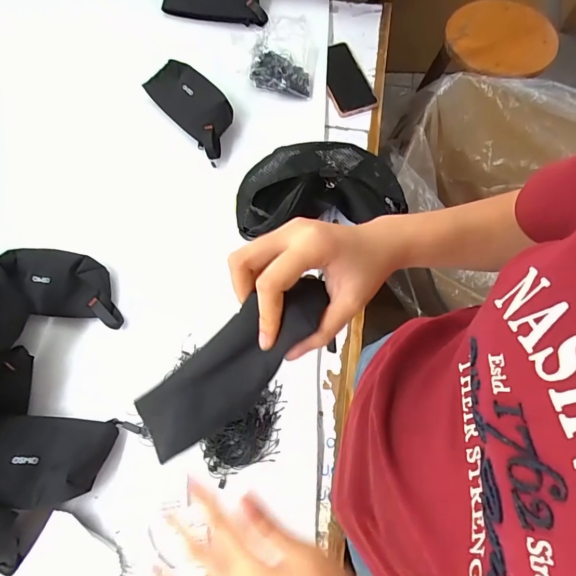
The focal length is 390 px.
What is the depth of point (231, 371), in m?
0.257
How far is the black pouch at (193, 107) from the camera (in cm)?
66.8
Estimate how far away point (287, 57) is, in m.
0.677
